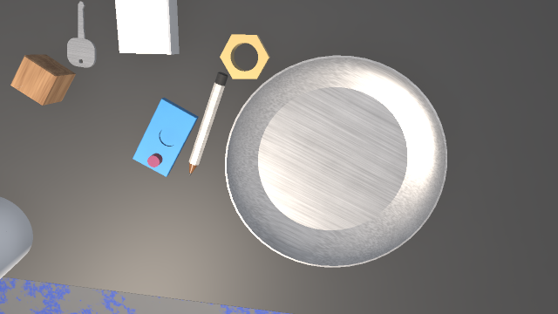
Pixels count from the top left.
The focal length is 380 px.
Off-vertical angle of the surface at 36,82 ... 90 deg
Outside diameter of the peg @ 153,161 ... 1.2 cm
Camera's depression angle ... 74 deg
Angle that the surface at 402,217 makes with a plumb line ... 58 deg
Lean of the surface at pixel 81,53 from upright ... 90 deg
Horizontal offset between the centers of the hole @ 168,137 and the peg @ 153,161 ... 2.6 cm
